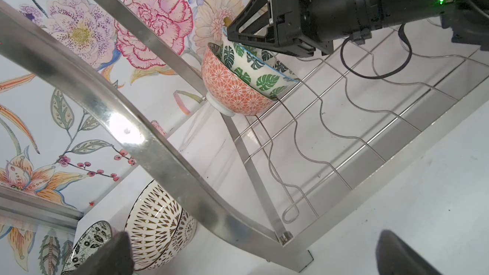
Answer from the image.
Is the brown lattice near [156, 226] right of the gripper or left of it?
left
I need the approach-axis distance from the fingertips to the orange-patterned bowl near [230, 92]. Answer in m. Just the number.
0.209
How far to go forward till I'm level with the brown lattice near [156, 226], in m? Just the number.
0.196
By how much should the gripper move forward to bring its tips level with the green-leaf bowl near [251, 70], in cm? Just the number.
21.4
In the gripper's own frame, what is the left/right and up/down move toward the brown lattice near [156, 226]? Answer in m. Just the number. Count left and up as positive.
(0.143, -0.231)
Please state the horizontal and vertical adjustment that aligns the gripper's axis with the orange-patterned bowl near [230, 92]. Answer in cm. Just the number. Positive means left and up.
(2.6, -3.3)
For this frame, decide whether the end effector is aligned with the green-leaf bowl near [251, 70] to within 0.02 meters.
Yes.
